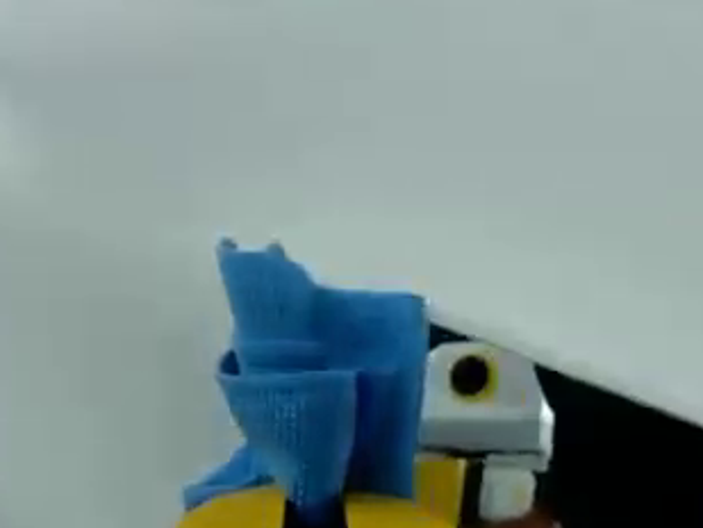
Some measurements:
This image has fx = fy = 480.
At what distance from the camera does the blue cloth near column 317, row 365 appear? Tell me briefly.
Answer:
Close to 10 cm.
At what distance from the camera does the spot at pixel column 597, row 228 appear? Tell me briefly.
Answer:
Close to 13 cm.
At what distance from the camera does the spot at pixel column 433, row 128 appear? Tell me briefly.
Answer:
Close to 15 cm.
At what distance from the camera does the spot at pixel column 626, row 388 appear? Tell me briefly.
Answer:
Close to 12 cm.
At what distance from the camera does the spot at pixel column 390, row 290 appear? Tell me briefly.
Answer:
Close to 15 cm.
At what distance from the camera does the spot at pixel column 588, row 210 appear? Tell me briefly.
Answer:
Close to 13 cm.
Is the spot at pixel column 274, row 215 less than 24 cm away from where the picture was taken? Reply YES or NO.
Answer:
YES
distance from the blue cloth near column 317, row 365 to the spot at pixel column 335, row 73? Tell me briefly.
Answer:
Roughly 11 cm in a straight line.
